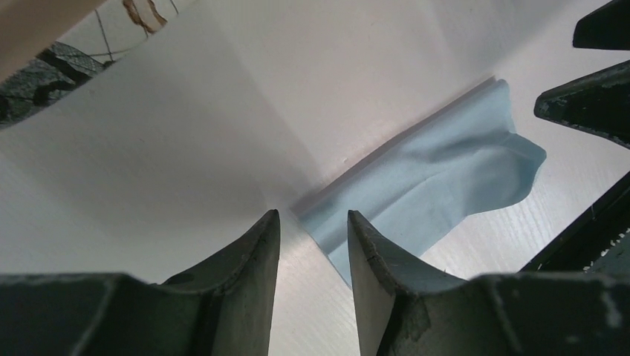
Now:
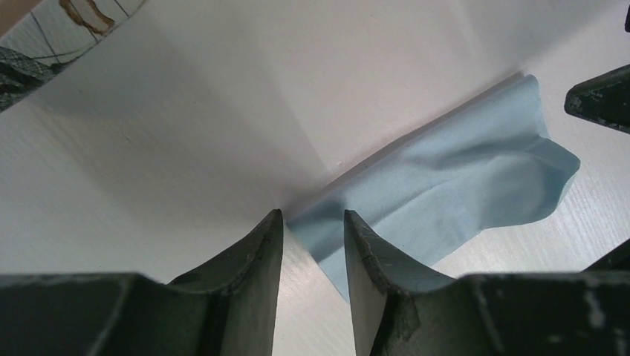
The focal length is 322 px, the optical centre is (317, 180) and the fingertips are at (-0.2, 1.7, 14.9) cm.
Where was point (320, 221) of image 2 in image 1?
[327, 214]
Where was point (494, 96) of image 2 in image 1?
[474, 97]
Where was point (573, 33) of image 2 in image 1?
[531, 44]
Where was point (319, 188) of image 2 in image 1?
[326, 183]
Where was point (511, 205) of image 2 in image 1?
[491, 192]
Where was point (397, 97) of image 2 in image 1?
[394, 98]
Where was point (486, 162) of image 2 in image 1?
[471, 155]
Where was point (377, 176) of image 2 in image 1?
[379, 170]
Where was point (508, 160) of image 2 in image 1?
[488, 153]
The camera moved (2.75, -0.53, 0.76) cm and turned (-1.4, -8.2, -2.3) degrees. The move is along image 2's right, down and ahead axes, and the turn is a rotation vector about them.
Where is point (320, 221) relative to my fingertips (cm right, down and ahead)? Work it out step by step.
In image 1: (327, 214)
Lens distortion: small
With the camera's turn undone = (327, 214) rotated by (1.4, 8.2, 2.3) degrees = (372, 208)
Disparity in x = 372 - 320 = 52 px
Pixels from centre = 372 - 317 = 55 px
Depth = (focal length · move right - pixels from centre · move ahead) / disparity = (322 · 2.75 - 55 · 0.76) / 52 = (885.5 - 41.8) / 52 = 843.7 / 52 = 16.2 cm
Right of the camera = (x - centre x) · depth / focal length = (320 - 317) · 16.2 / 322 = 0.2 cm
Down from the camera = (y - centre y) · depth / focal length = (221 - 180) · 16.2 / 322 = 2.1 cm
From the fingertips = (right, down, depth) - fingertips = (0.2, 2.1, 16.2) - (-0.2, 1.7, 14.9) = (0.4, 0.4, 1.3) cm
If I closed now, would that point be between the fingertips? maybe
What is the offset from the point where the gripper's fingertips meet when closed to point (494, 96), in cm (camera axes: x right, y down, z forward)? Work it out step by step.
In image 1: (474, 97)
Lens distortion: small
With the camera's turn undone = (474, 97) rotated by (1.4, 8.2, 2.3) degrees = (541, 89)
Disparity in x = 541 - 494 = 47 px
Pixels from centre = 541 - 317 = 224 px
Depth = (focal length · move right - pixels from centre · move ahead) / disparity = (322 · 2.75 - 224 · 0.76) / 47 = (885.5 - 170.24) / 47 = 715.26 / 47 = 15.2 cm
Right of the camera = (x - centre x) · depth / focal length = (494 - 317) · 15.2 / 322 = 8.4 cm
Down from the camera = (y - centre y) · depth / focal length = (96 - 180) · 15.2 / 322 = -4.0 cm
From the fingertips = (right, down, depth) - fingertips = (8.4, -4.0, 15.2) - (-0.2, 1.7, 14.9) = (8.6, -5.7, 0.3) cm
If I closed now, would that point be between the fingertips? no
